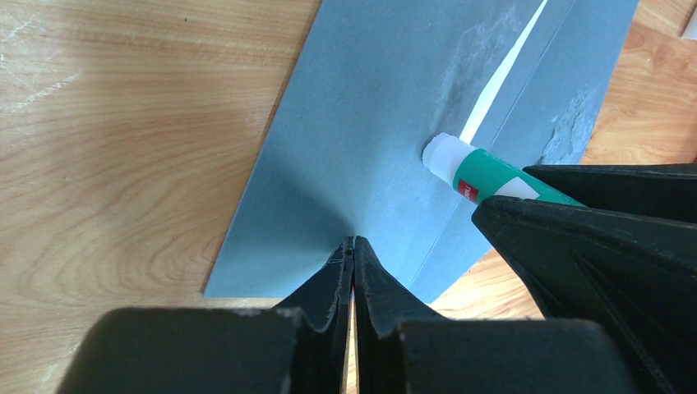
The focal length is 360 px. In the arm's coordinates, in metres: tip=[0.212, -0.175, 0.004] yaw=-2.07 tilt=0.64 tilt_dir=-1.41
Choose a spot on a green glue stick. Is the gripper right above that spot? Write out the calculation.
Green glue stick: pixel (482, 176)
Where the gripper would land: (348, 239)
Error right in the picture ~ 0.037 m
Error up in the picture ~ 0.034 m
Picture right, in the arm's axes = (cos(yaw), sin(yaw)) = (cos(-2.07), sin(-2.07)) = (-0.479, -0.878)
Picture up, in the arm's axes = (-sin(yaw), cos(yaw)) = (0.878, -0.479)
Move = error right * picture right + error up * picture up = 0.037 * (-0.479, -0.878) + 0.034 * (0.878, -0.479) = (0.012, -0.049) m
Goal = tip + move = (0.212, -0.175) + (0.012, -0.049) = (0.224, -0.224) m
Length of the move = sqrt(0.012**2 + (-0.049)**2) = 0.050 m
Lined up (within 0.02 m)? 0.050 >= 0.02, so no
